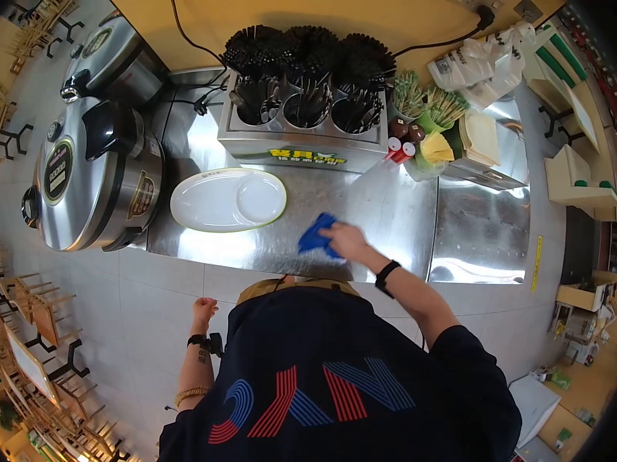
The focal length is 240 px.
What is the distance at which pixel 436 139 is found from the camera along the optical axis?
2.175 feet

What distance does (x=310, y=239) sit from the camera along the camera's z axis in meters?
0.711

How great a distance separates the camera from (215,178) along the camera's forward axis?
66.1cm

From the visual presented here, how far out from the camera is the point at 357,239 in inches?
23.77

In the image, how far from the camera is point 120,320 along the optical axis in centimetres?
141.6

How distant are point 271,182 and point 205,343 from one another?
48.9 centimetres

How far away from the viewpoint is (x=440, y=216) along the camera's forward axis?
754mm

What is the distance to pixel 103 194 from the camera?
39.5cm

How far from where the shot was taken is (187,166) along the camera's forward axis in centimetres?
76.1

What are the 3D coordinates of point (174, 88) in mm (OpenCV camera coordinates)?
(-501, -554, 680)

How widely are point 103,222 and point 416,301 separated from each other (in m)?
0.735

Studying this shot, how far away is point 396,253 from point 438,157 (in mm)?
355

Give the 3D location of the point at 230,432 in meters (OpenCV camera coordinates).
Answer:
(-0.079, 0.219, 0.175)

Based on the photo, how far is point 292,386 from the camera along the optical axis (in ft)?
0.738

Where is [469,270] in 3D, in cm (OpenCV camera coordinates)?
(165.9, 39.2, 198.2)

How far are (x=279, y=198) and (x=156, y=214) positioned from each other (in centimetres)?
41.8

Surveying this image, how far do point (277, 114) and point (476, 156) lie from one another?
65.8 cm

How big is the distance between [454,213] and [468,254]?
0.178m
